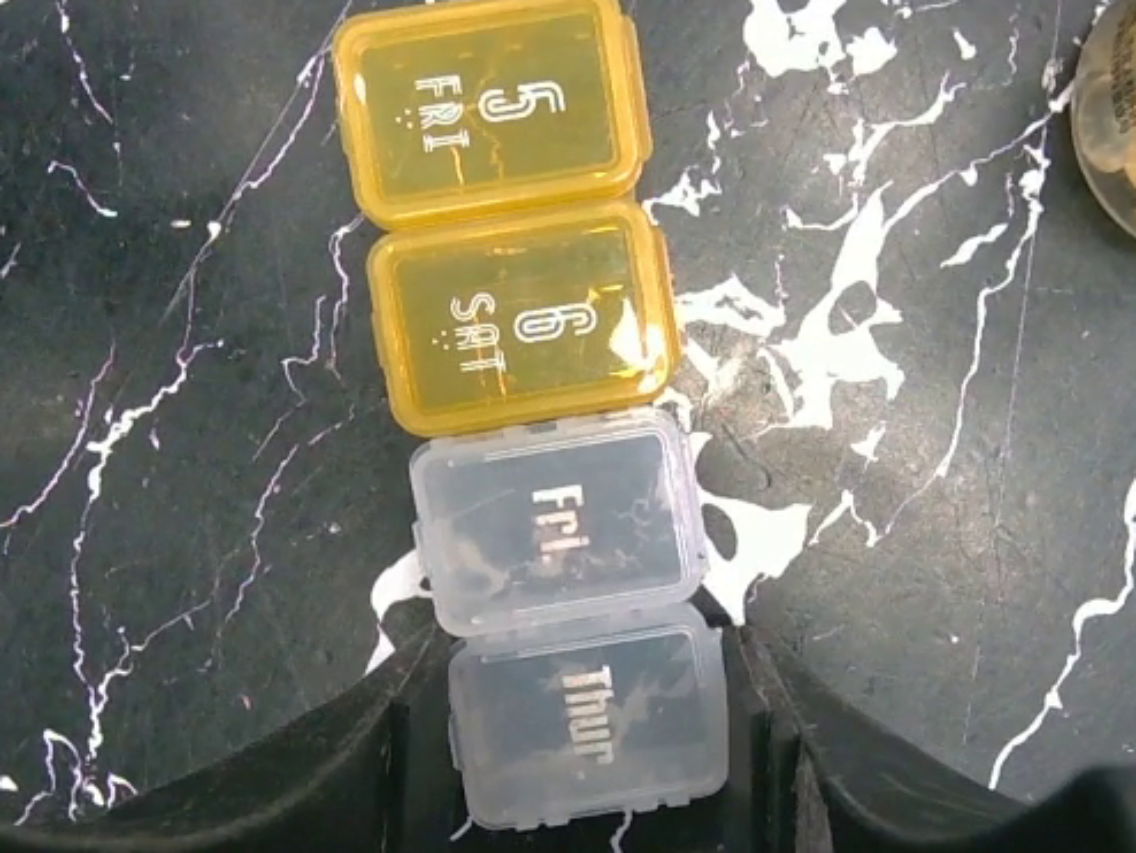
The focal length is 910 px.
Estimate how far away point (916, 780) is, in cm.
8.1
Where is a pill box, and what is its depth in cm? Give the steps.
Position in the image: (490, 104)
Opposite edges: (339, 123), (639, 81)
Apparent size = sqrt((639 - 339)^2 + (123 - 81)^2) = 303 px
Physical size ≈ 4.2 cm
Distance = focal length * physical size / apparent size = 910 * 4.2 / 303 = 12.6 cm
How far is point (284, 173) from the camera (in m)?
0.146
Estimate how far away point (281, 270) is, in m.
0.148
